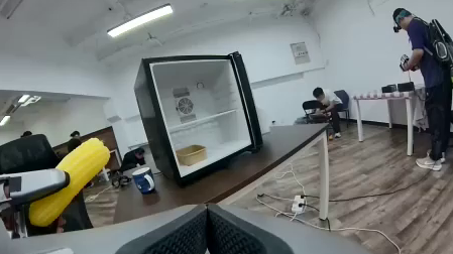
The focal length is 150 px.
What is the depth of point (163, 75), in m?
0.64
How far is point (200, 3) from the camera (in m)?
2.69
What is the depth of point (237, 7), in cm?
299.3
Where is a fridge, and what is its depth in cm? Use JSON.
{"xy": [198, 110], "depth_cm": 83.4}
